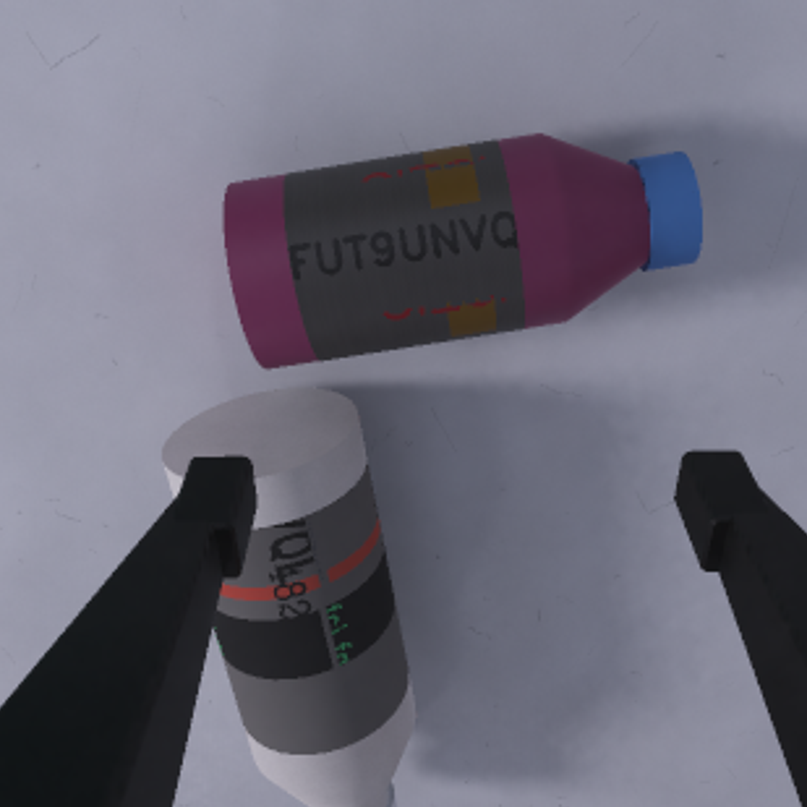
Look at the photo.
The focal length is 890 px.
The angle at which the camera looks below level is 65 deg.
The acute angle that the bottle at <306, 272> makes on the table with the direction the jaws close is 9 deg.
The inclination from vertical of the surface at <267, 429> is 0 deg.
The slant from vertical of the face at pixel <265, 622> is 79 deg.
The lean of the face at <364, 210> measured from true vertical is 47 deg.
